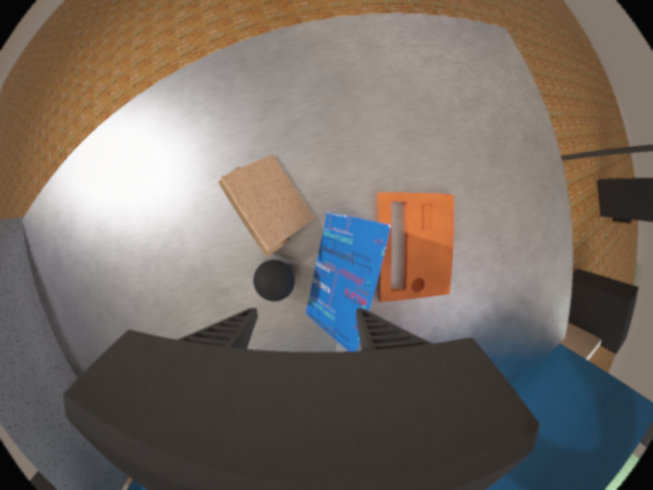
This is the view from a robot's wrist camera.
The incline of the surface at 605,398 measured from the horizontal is 90°.
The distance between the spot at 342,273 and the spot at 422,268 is 13 centimetres.
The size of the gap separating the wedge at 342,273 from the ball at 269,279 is 3 centimetres.
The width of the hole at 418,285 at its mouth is 2 centimetres.
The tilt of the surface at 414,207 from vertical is 90°.
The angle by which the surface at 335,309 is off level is 58°.
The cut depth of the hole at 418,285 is 1 centimetre.
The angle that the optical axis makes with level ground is 81°.
